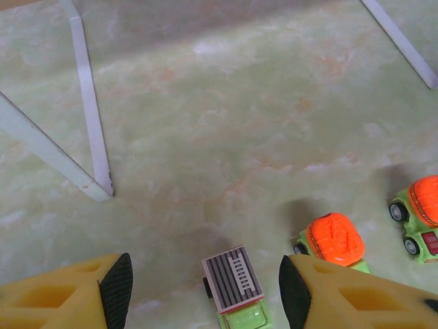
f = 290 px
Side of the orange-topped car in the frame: right.
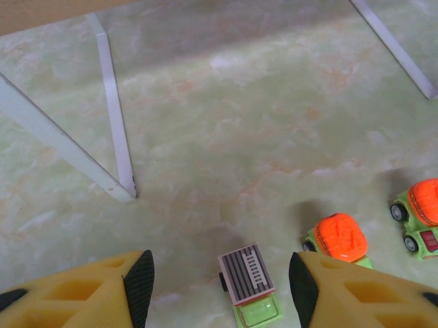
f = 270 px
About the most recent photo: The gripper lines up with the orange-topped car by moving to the right.
